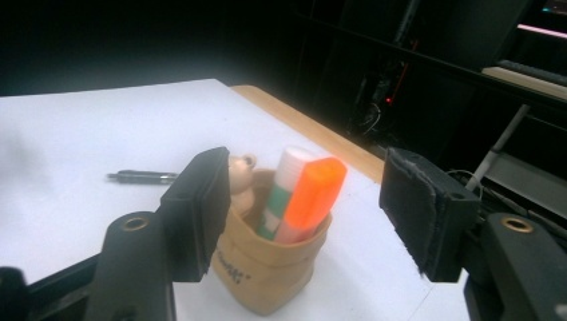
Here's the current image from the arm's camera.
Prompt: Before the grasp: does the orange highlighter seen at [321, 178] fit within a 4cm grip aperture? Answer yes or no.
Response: yes

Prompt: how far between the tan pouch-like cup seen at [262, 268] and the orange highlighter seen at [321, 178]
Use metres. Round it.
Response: 0.07m

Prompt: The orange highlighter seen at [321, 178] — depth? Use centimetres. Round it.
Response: 14cm

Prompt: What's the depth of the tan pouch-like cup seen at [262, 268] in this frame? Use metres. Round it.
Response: 0.18m

